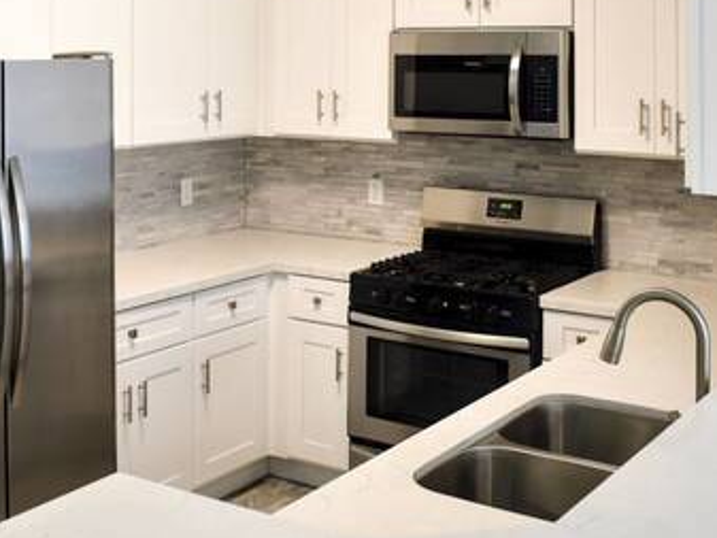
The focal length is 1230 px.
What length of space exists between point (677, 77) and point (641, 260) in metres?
0.76

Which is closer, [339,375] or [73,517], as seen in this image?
[73,517]

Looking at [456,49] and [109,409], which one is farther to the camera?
[456,49]

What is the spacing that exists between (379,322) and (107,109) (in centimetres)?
133

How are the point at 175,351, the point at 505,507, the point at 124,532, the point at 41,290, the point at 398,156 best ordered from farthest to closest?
the point at 398,156 > the point at 175,351 > the point at 41,290 > the point at 505,507 > the point at 124,532

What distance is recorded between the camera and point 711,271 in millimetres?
4413

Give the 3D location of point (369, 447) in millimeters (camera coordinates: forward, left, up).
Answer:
(4467, -37, -647)

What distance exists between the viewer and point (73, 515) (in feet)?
5.05

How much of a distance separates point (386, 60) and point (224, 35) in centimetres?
63

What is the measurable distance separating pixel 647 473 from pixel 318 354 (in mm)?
2857

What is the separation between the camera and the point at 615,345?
239cm

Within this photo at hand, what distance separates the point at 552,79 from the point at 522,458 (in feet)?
6.59

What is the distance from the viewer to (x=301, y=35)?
4827mm

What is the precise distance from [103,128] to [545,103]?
159cm

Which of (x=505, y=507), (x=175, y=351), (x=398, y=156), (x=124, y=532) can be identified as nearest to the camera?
(x=124, y=532)

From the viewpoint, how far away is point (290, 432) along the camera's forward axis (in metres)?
4.72

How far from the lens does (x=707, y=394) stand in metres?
2.41

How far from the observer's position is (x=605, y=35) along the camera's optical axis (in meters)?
4.17

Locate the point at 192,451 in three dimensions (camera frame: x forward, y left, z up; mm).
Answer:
(4379, 595, -656)

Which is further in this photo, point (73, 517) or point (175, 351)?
point (175, 351)

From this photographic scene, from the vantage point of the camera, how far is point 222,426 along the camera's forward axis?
451 centimetres

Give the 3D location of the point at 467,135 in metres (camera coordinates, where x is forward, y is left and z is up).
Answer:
(4.44, -0.38, 0.47)

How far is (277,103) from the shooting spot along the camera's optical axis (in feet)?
16.1
